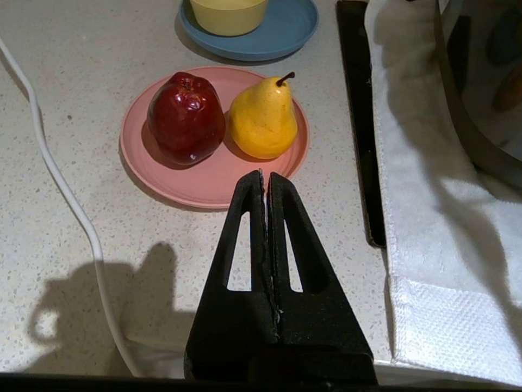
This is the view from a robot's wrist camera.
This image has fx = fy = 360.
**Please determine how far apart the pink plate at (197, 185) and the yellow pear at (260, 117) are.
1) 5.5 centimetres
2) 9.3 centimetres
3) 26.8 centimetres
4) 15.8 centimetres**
2) 9.3 centimetres

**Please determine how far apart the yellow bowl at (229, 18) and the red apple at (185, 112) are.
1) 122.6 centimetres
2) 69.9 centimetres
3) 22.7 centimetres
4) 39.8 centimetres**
3) 22.7 centimetres

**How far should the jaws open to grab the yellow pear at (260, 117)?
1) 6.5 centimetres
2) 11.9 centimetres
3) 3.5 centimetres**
1) 6.5 centimetres

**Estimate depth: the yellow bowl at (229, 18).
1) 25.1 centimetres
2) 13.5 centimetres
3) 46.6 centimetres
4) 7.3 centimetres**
3) 46.6 centimetres

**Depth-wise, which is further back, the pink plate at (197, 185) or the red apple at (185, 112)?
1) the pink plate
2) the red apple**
1) the pink plate

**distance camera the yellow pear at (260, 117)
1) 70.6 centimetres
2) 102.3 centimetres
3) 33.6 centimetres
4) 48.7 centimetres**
3) 33.6 centimetres

